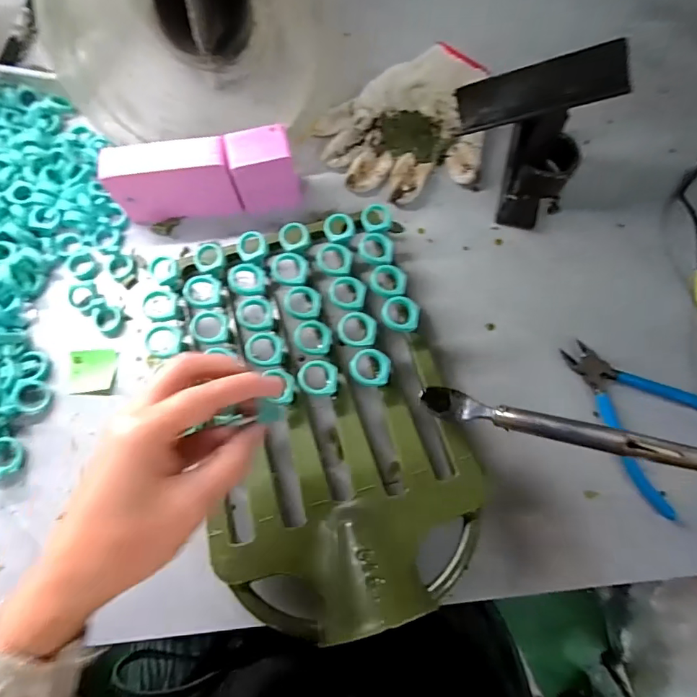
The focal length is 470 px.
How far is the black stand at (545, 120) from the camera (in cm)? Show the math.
Endpoints: (461, 130), (629, 79)
Real size ≈ 15.5 cm
Apparent size = sqrt((629 - 461)^2 + (130 - 79)^2) = 176 px
Distance from the camera = focal length * real size / apparent size = 470 * 15.5 / 176 = 41.4 cm
